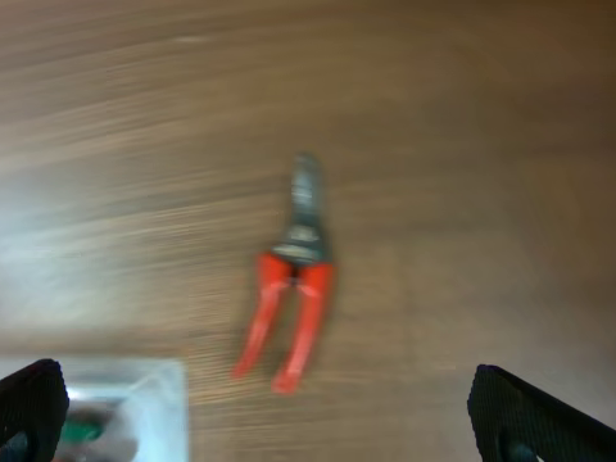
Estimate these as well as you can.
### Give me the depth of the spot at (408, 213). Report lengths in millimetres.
317 mm

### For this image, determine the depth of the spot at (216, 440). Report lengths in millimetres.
311 mm

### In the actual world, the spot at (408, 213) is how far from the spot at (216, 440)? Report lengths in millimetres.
225 mm

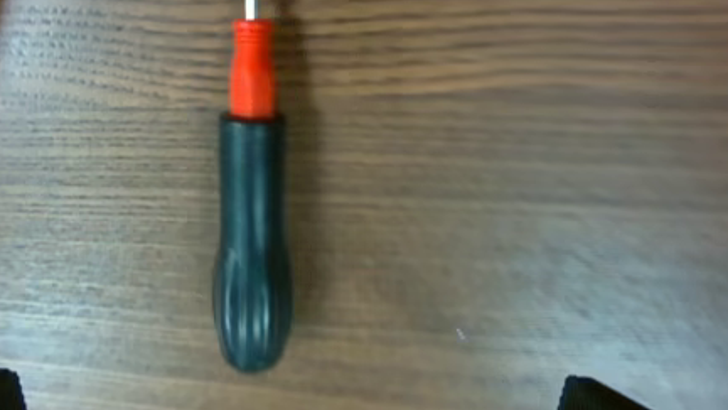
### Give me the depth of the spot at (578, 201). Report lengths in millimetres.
159 mm

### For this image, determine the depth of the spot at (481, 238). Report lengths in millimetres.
163 mm

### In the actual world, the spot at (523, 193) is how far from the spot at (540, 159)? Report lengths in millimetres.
10 mm

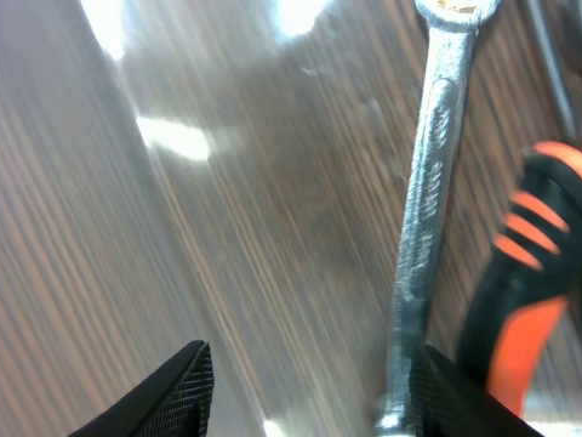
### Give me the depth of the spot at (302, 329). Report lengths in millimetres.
125 mm

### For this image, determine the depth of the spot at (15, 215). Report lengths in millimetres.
149 mm

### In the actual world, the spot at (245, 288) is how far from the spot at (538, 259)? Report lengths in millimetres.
85 mm

